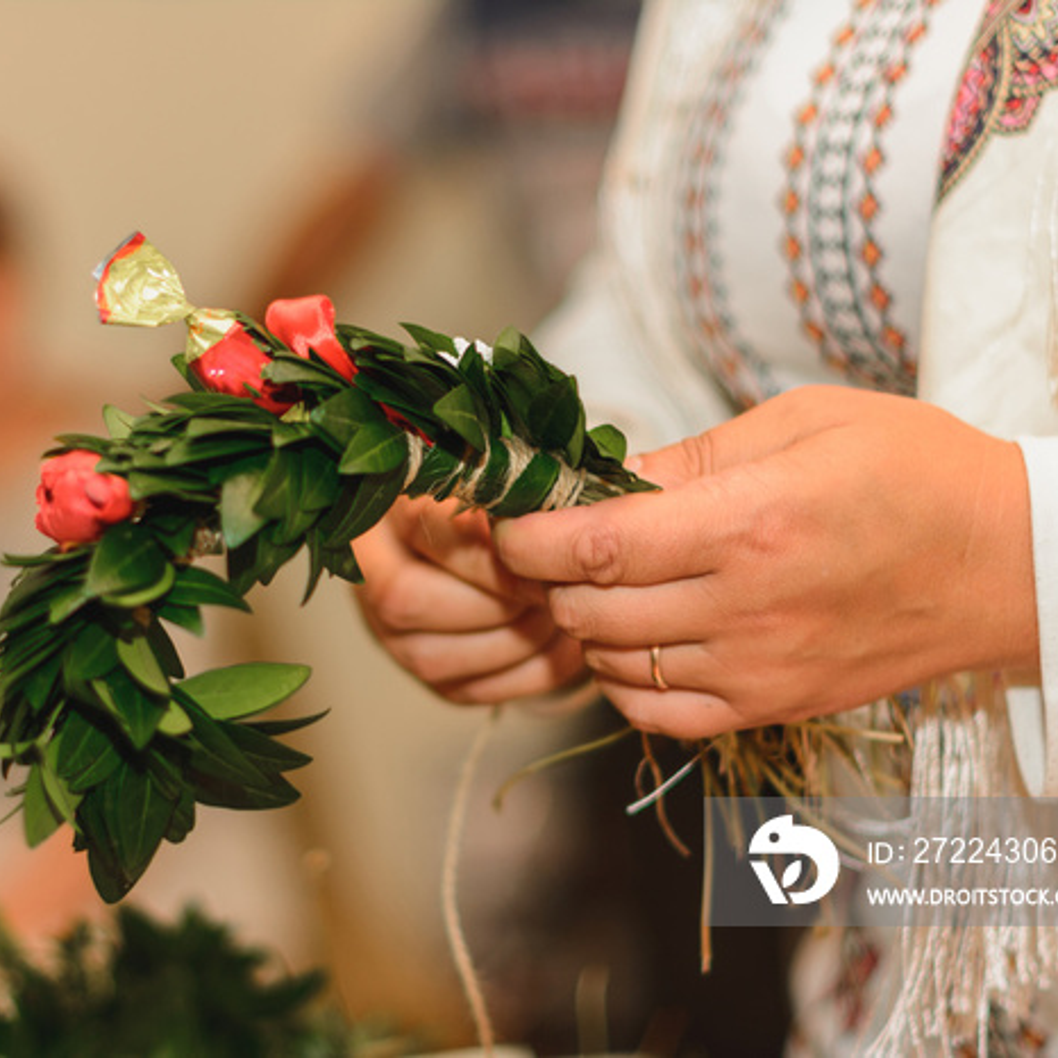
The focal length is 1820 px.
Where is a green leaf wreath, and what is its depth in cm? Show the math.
Location: (262, 509)
Edges: (3, 768), (514, 332)
Apparent size = √((514 − 3)² + (768 − 332)²) = 672 px
True size ≈ 19.5 cm
Depth = focal length × true size ÷ apparent size = 1820 × 19.5 ÷ 672 = 52.8 cm
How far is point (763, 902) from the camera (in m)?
0.669
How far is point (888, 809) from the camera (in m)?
0.644
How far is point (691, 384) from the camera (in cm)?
75.3
